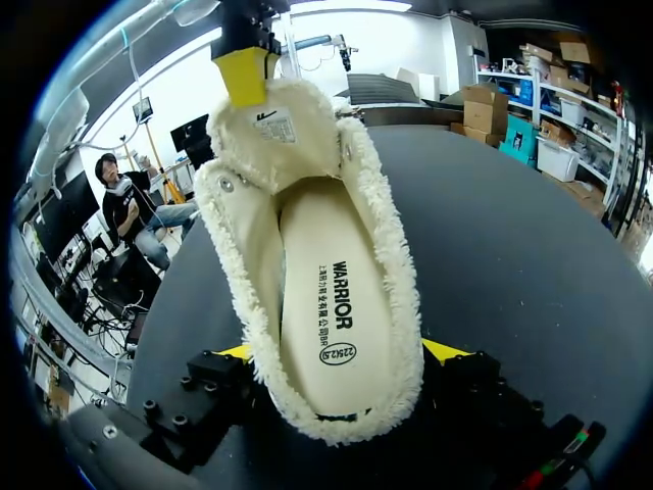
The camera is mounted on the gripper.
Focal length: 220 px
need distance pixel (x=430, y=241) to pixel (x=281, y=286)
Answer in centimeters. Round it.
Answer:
about 13 centimeters
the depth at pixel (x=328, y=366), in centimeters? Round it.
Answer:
about 9 centimeters
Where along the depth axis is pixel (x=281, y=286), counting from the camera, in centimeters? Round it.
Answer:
about 12 centimeters
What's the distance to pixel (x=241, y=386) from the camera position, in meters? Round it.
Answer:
about 0.06 meters
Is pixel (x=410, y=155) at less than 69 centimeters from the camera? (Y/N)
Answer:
Y
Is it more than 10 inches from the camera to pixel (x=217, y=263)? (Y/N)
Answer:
N
